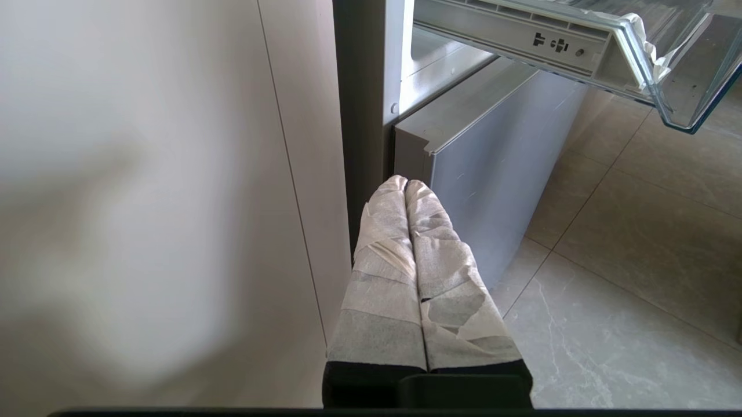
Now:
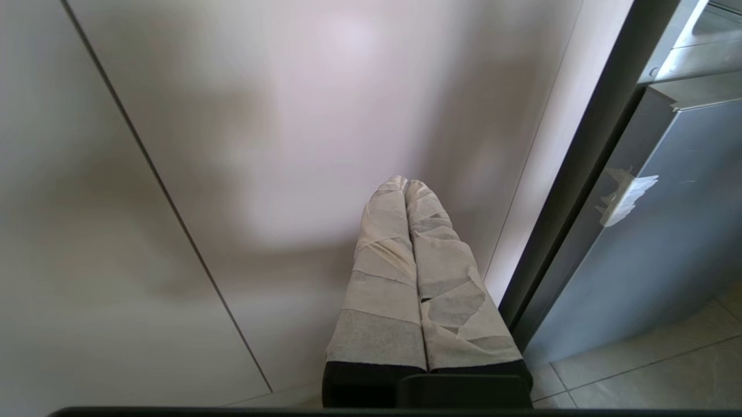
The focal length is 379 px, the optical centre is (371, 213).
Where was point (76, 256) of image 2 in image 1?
out of view
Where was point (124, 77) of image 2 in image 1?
out of view
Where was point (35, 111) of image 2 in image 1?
out of view
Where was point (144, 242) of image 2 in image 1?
out of view
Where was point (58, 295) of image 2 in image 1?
out of view
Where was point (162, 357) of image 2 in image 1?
out of view
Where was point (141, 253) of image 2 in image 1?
out of view
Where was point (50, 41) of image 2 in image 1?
out of view
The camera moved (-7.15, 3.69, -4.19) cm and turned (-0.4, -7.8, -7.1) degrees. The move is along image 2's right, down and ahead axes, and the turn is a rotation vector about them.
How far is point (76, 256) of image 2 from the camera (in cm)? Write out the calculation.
Same point in image 1: out of view, so can't triangulate
Depth ≈ 38.6 cm
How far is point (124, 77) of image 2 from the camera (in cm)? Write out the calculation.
Same point in image 1: out of view, so can't triangulate
Depth ≈ 28.8 cm
